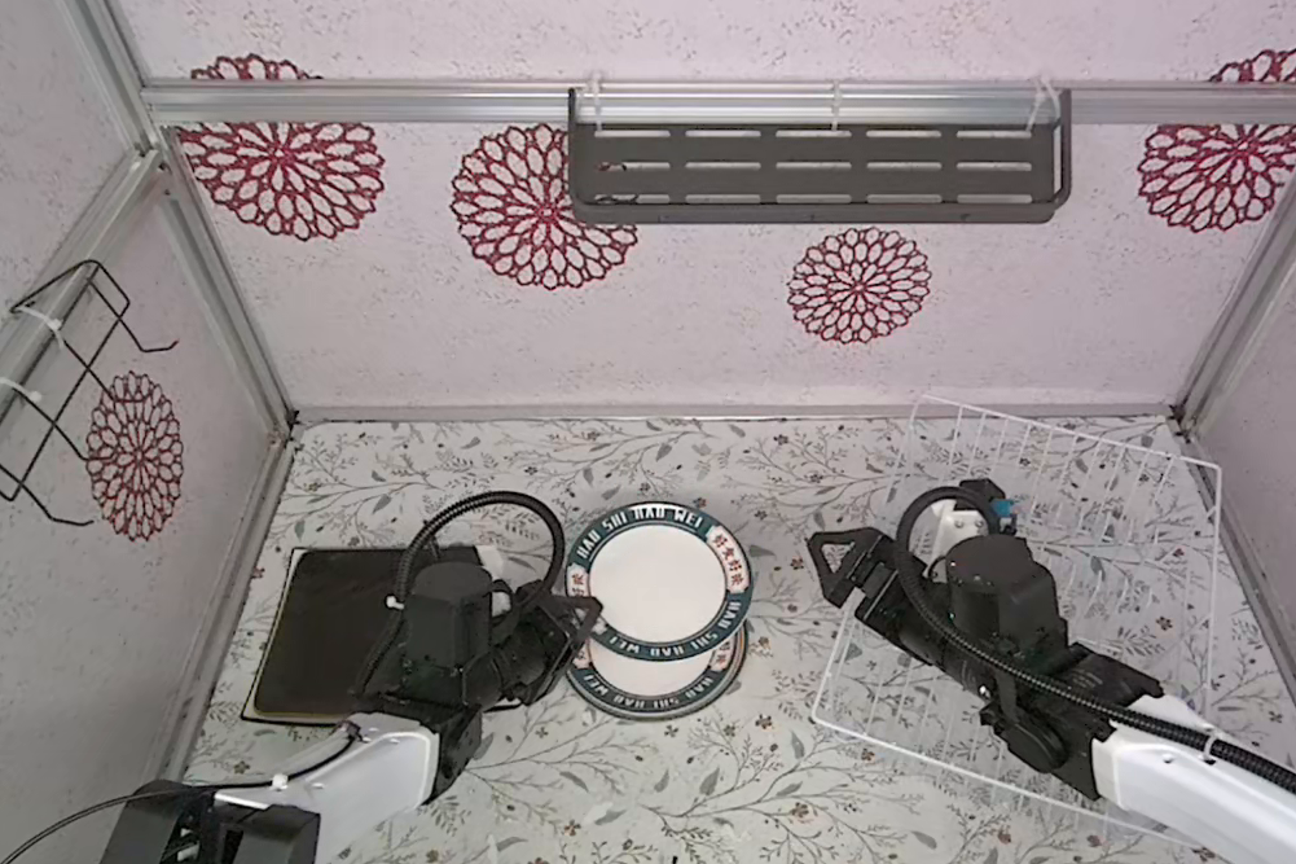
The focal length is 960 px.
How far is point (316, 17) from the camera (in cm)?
89.2
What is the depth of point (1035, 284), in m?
1.148
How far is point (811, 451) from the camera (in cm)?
119.7
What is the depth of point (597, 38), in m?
0.912
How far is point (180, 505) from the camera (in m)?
1.053
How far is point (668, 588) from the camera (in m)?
0.932
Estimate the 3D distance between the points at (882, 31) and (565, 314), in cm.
47.3
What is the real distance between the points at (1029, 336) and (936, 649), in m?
0.637
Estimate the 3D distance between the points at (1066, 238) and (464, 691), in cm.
83.2
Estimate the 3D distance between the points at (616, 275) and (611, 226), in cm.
6.4
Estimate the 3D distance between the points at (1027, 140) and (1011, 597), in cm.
55.6
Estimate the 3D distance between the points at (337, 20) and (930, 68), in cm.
56.2
